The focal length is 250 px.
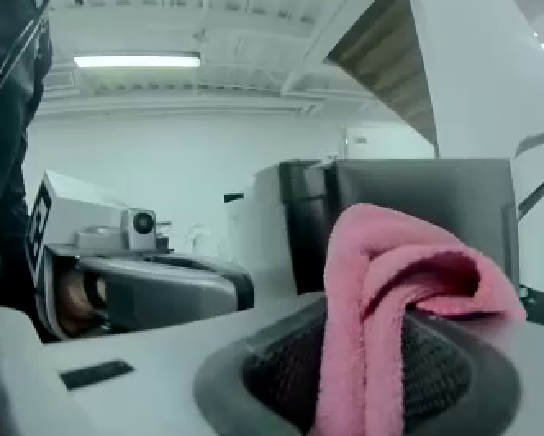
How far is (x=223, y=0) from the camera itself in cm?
175.0

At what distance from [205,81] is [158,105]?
2.389 ft

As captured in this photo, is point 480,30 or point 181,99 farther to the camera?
point 181,99

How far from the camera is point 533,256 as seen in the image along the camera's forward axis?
82.1cm

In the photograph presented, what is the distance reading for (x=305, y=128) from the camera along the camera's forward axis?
3.817 meters

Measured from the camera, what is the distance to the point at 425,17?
3.130 ft

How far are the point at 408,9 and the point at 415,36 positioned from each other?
0.993 feet

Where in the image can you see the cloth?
[385,299]

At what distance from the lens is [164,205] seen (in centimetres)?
349.1

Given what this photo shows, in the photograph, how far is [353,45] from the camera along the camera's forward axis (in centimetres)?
204.2

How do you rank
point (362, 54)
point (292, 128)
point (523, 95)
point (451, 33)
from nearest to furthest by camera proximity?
point (451, 33)
point (523, 95)
point (362, 54)
point (292, 128)

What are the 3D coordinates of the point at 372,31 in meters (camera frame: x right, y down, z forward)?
(0.850, -1.765, 1.778)

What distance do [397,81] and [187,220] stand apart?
3240 mm

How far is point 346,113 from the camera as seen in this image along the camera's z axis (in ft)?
12.914

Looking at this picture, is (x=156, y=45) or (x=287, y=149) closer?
(x=156, y=45)

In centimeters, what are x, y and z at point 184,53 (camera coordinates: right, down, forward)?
(-92.0, -147.3, 207.5)

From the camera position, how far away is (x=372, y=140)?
4063 millimetres

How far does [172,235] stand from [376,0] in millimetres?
3603
